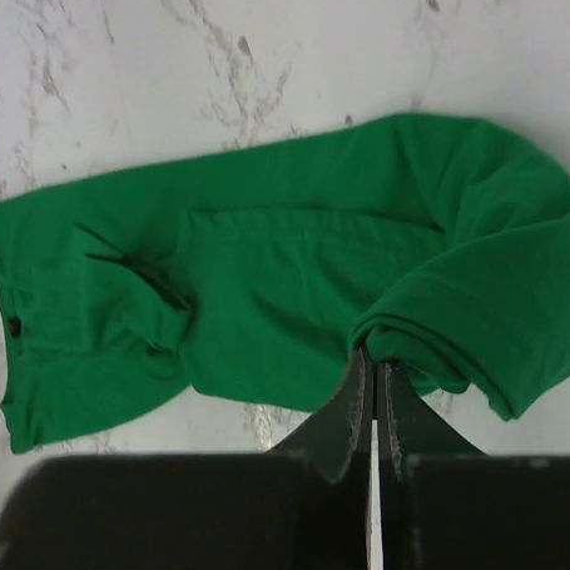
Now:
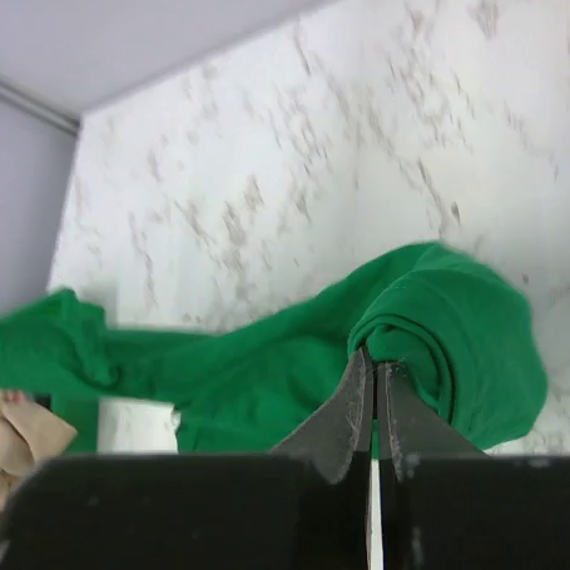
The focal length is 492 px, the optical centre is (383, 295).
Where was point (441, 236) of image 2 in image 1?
[233, 84]
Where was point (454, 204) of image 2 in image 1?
[241, 39]
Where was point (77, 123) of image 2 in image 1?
out of view
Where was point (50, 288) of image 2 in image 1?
out of view
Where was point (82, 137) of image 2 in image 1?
out of view
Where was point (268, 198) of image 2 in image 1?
[4, 85]
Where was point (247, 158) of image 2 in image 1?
out of view
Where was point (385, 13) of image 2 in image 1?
out of view
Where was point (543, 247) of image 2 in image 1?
[363, 68]
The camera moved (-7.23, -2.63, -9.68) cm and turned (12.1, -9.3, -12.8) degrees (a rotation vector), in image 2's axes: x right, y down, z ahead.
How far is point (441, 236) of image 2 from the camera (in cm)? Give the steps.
Same point in image 1: (233, 84)
Lens distortion: small
With the camera's turn undone = (233, 84) rotated by (-12.1, 9.3, 12.8) degrees = (358, 185)
Disparity in x = 358 - 441 = -83 px
Pixels from centre = 358 - 383 = -25 px
Depth = (focal length * move right - pixels from centre * move ahead) / disparity = (492 * (-7.23) - (-25) * (-9.68)) / (-83) = (-3557.16 - 242) / (-83) = -3799.16 / (-83) = 45.8 cm
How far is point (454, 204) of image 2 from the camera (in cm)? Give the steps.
Same point in image 1: (241, 39)
Lens distortion: small
With the camera's turn undone = (241, 39) rotated by (-12.1, 9.3, 12.8) degrees = (375, 150)
Disparity in x = 375 - 454 = -79 px
Pixels from centre = 375 - 383 = -8 px
Depth = (focal length * move right - pixels from centre * move ahead) / disparity = (492 * (-7.23) - (-8) * (-9.68)) / (-79) = (-3557.16 - 77.44) / (-79) = -3634.6 / (-79) = 46.0 cm
